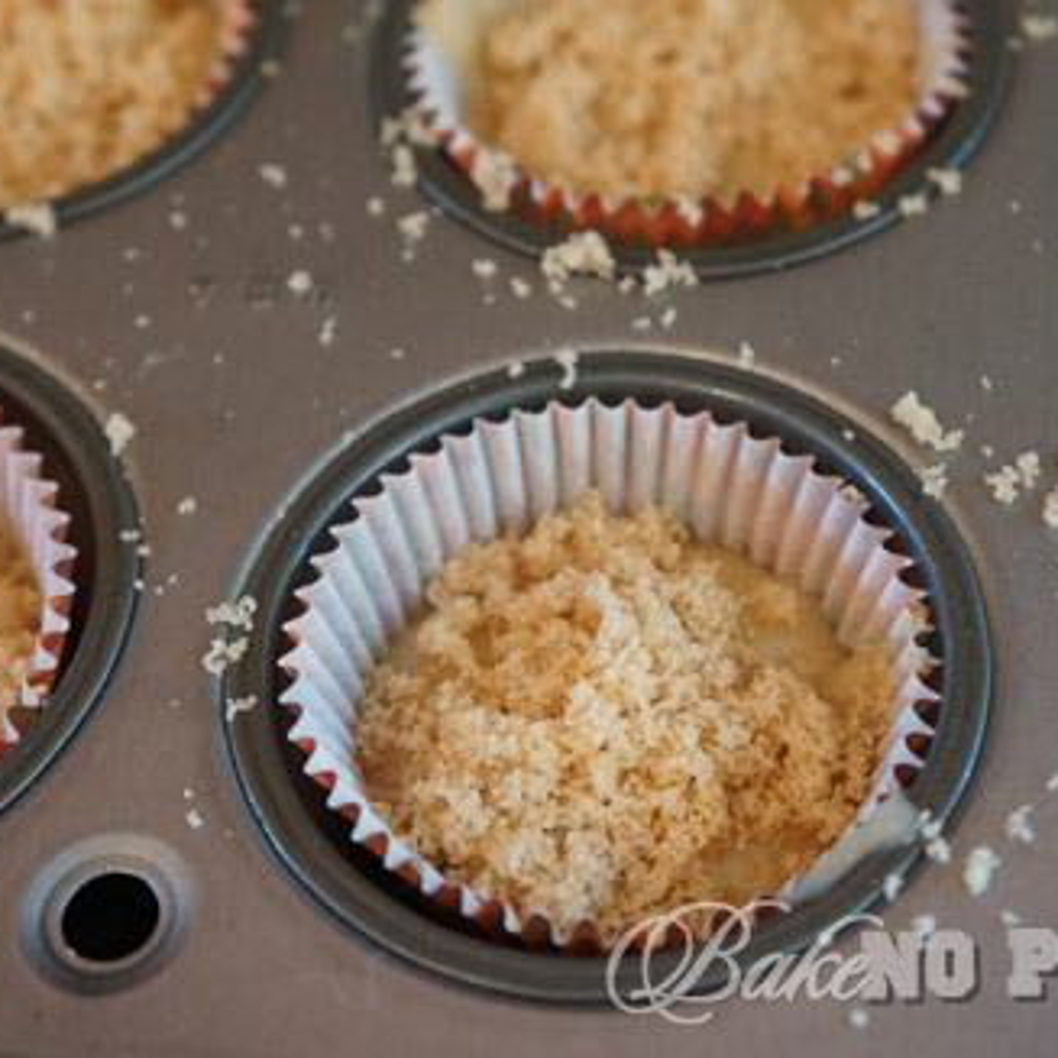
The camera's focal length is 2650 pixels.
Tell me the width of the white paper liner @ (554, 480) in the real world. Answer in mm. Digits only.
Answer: 62
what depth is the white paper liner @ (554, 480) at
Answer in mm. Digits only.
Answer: 277
